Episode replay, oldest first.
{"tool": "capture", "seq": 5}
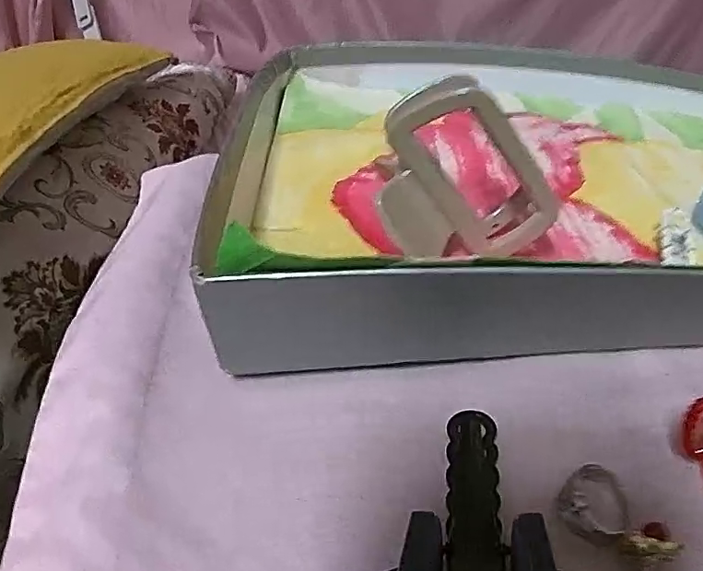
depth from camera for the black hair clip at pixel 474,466 about 13.0 cm
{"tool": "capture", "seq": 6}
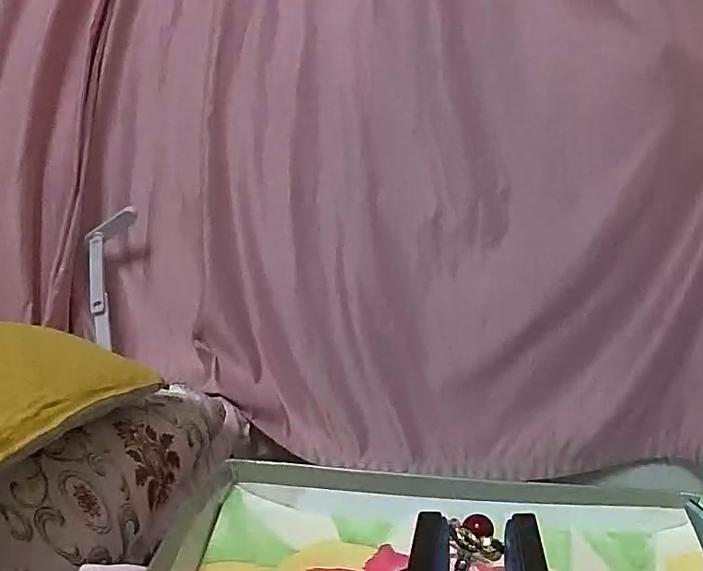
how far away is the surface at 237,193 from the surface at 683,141 about 105.2 cm
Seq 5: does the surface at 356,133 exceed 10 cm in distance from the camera yes
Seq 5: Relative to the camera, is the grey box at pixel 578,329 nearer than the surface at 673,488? no
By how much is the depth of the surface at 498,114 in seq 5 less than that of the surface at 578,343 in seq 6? 108.1 cm
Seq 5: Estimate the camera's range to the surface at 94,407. about 15.8 cm
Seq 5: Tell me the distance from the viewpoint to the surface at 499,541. about 11.0 cm
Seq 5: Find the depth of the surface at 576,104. about 34.2 cm
